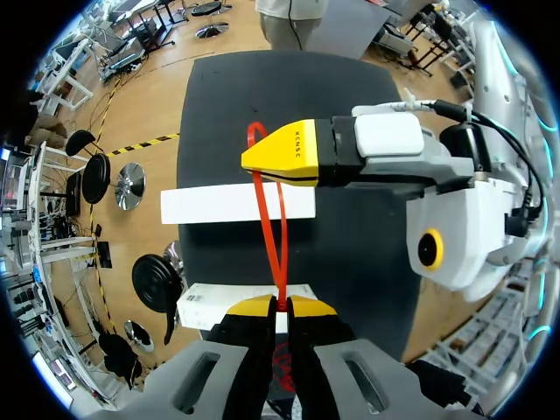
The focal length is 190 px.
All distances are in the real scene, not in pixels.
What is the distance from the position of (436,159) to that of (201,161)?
0.437 meters

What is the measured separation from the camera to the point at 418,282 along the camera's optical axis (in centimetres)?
45.8

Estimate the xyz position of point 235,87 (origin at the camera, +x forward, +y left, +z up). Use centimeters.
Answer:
(39.9, 13.0, 34.5)

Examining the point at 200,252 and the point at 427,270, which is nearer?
the point at 427,270

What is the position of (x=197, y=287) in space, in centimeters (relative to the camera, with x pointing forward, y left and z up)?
(36.8, 19.8, -16.2)

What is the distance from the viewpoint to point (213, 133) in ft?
1.297

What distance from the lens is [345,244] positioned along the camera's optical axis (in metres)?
0.430

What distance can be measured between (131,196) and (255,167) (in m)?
1.528

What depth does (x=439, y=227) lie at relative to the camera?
3.31 inches

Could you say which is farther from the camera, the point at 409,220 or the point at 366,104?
the point at 366,104

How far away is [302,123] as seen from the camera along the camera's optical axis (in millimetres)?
83

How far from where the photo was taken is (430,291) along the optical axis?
4.541 feet

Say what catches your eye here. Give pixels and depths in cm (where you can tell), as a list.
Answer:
- dark table mat (350,254): 43.2 cm
- long white cardboard box (211,204): 29.3 cm
- thin red tape (282,246)
- short white cardboard box (220,302): 31.0 cm

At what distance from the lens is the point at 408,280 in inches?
17.83

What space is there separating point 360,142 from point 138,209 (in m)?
1.545

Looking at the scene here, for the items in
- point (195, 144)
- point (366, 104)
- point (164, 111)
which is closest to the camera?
point (195, 144)

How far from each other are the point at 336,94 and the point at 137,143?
1524mm

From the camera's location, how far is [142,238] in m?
1.108
